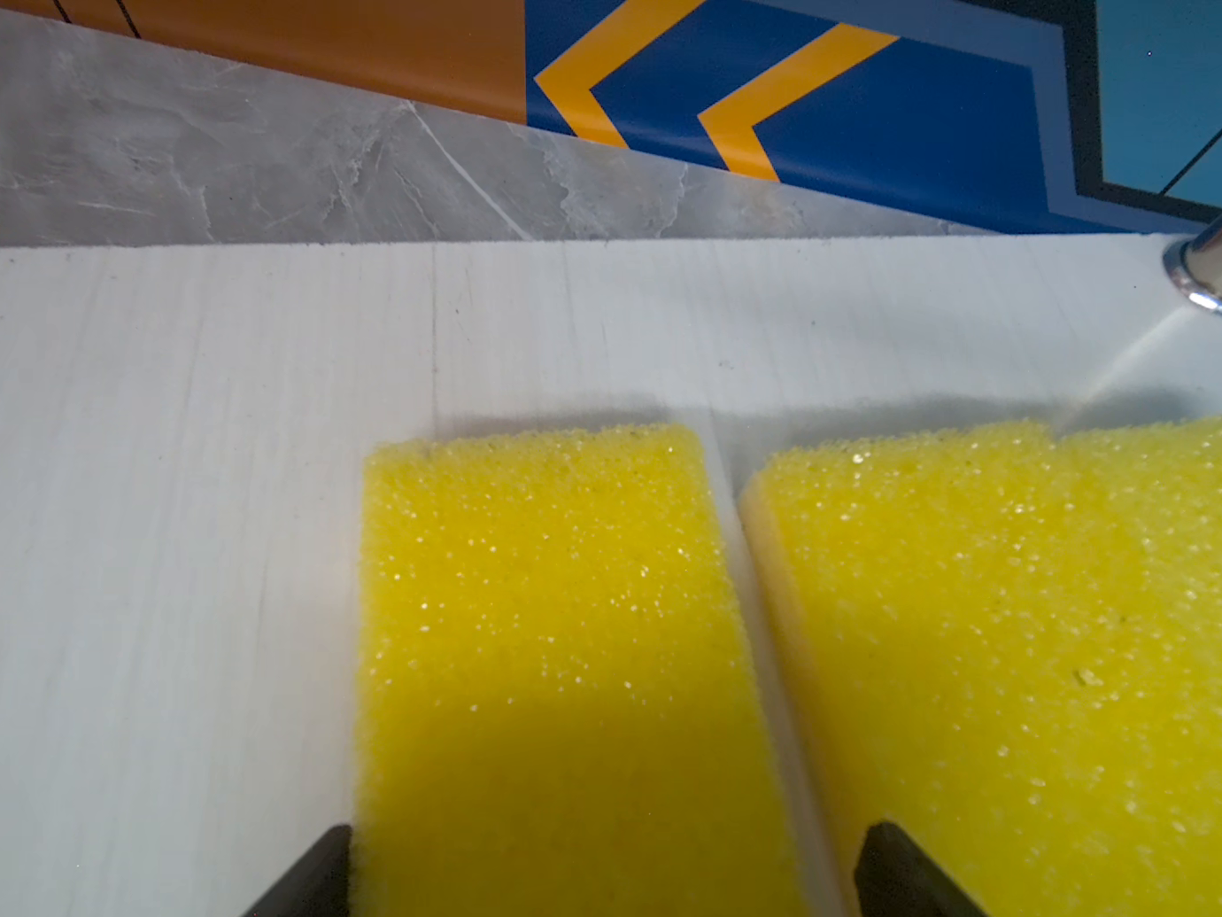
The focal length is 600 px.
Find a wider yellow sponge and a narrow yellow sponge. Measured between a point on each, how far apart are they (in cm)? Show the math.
Wider yellow sponge: pixel (1126, 688), depth ≈ 11.2 cm
Narrow yellow sponge: pixel (555, 644), depth ≈ 10.4 cm
Offset in the image plane ≈ 10.7 cm
Depth offset = 11.2 − 10.4 = 0.8 cm
Distance = √(offset in the image plane² + depth offset²) = √(10.7² + 0.8²) = 10.7 cm
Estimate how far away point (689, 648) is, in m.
0.106
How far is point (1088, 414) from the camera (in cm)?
16.7
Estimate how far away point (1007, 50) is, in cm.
25.7
